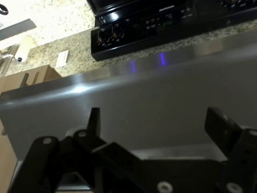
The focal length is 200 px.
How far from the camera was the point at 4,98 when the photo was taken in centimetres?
36.6

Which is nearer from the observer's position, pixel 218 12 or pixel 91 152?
pixel 91 152

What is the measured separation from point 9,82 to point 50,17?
64.7 cm

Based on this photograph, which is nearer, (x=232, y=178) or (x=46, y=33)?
(x=232, y=178)

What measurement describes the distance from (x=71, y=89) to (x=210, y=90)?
0.216m

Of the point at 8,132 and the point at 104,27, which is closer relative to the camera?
the point at 8,132

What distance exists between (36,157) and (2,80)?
0.735 metres

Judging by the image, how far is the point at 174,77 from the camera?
286mm

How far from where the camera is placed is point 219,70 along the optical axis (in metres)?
0.274

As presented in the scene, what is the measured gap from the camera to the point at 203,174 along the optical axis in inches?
3.47

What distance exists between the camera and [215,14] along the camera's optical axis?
2.811 ft

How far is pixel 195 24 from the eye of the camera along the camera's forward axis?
0.863 metres

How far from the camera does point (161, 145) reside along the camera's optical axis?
366 millimetres

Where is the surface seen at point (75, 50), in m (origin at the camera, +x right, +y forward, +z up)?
(-0.315, 1.141, 0.269)

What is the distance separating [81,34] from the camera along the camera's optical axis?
3.986 feet

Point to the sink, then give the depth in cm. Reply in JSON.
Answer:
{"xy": [12, 30], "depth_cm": 126.7}

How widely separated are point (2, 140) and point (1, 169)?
0.088 meters

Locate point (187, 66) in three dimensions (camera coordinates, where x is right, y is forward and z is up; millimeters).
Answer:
(81, 277, 42)
